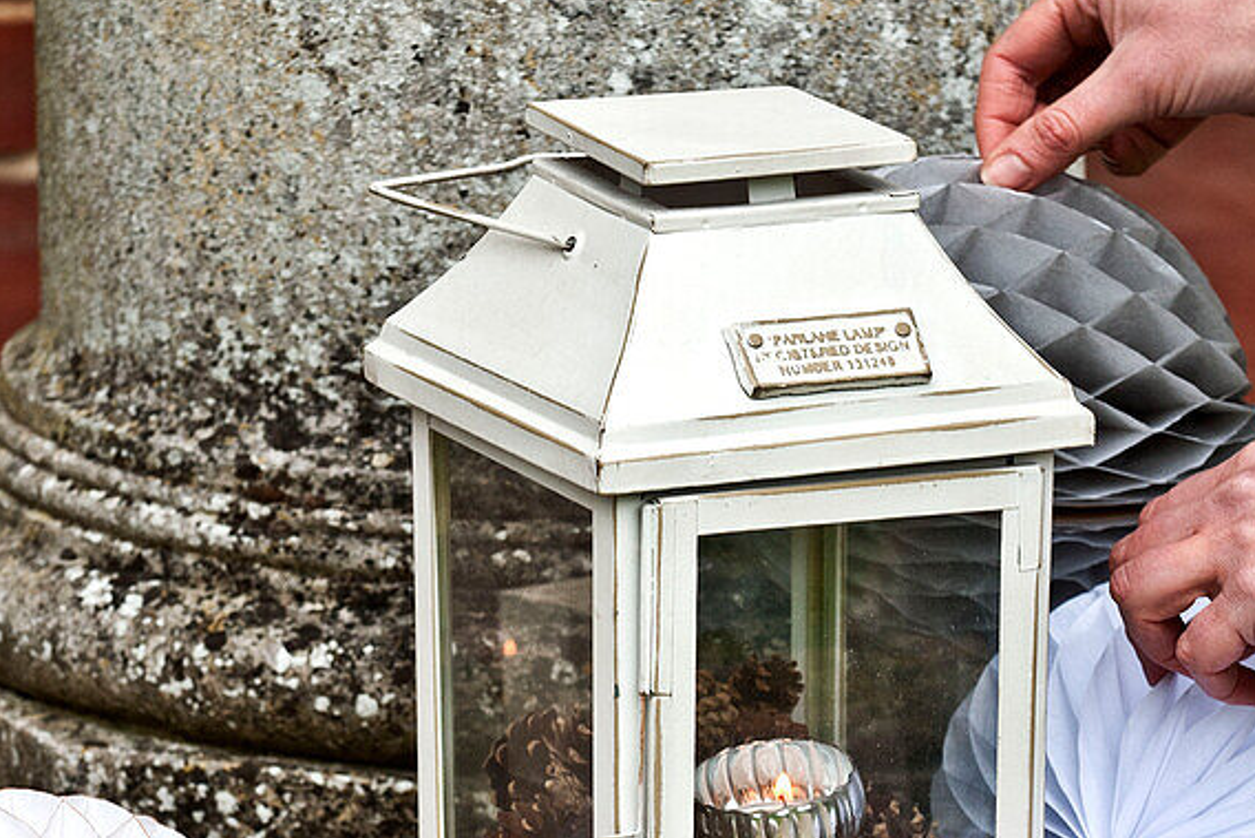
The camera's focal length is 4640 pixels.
Please report the distance between the lens and the white honeycomb paper ball at pixel column 1236, row 781. (Unit: metres) Leave out the unit.
1.6

How far does the white metal lantern at pixel column 714, row 673 lie from the point of view of this shot in metres? Leave out the unit.
1.5

